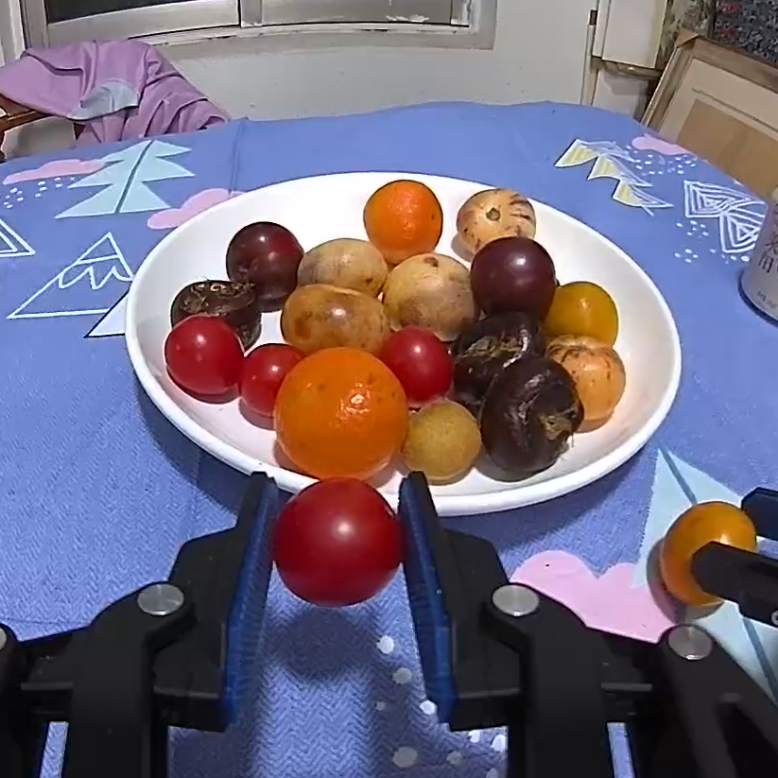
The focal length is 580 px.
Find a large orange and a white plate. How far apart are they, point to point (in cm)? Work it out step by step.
Large orange: pixel (341, 409), depth ≈ 18.5 cm
White plate: pixel (320, 209), depth ≈ 35.0 cm
Difference across the image ≈ 10.5 cm
Depth difference = 35.0 − 18.5 = 16.5 cm
Distance = √(difference across the image² + depth difference²) = √(10.5² + 16.5²) = 19.6 cm
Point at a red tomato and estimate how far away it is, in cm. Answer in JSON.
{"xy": [336, 533], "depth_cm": 10.8}
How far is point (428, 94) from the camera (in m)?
1.338
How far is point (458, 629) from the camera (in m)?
0.073
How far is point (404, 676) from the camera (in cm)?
15.9
